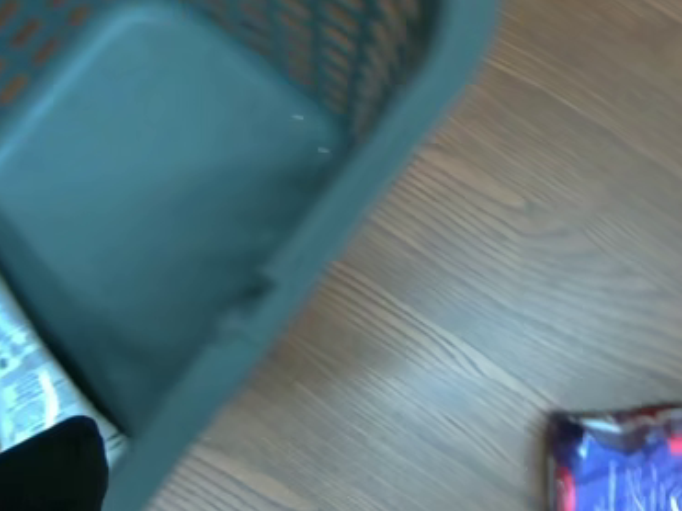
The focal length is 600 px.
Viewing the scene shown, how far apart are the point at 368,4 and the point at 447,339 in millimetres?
268

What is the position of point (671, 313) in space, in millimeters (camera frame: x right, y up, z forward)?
(266, -47, 454)

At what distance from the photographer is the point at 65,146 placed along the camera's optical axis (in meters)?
0.452

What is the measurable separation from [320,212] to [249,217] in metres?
0.264

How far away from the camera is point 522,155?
1.550 feet

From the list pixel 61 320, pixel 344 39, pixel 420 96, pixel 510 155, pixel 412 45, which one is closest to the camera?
pixel 420 96

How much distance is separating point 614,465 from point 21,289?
428 mm

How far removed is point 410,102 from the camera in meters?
0.188

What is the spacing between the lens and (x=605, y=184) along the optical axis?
18.40 inches

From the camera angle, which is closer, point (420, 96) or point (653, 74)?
point (420, 96)

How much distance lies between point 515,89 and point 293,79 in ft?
0.604

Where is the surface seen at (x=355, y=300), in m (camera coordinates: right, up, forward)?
(0.013, -0.035, 0.465)

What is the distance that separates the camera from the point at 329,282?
467 millimetres

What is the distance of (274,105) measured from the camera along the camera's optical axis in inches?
17.73

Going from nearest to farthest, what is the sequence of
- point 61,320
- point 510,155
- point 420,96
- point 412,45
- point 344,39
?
point 420,96 < point 412,45 < point 344,39 < point 61,320 < point 510,155

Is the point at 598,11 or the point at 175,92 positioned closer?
the point at 175,92

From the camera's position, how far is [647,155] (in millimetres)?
469

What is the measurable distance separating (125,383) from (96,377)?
0.021 meters

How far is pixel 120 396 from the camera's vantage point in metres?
0.431

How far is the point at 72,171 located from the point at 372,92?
0.788ft

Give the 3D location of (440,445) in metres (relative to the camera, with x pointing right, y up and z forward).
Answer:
(0.076, -0.144, 0.451)

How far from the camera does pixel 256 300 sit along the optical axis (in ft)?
0.608

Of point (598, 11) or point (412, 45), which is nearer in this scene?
point (412, 45)
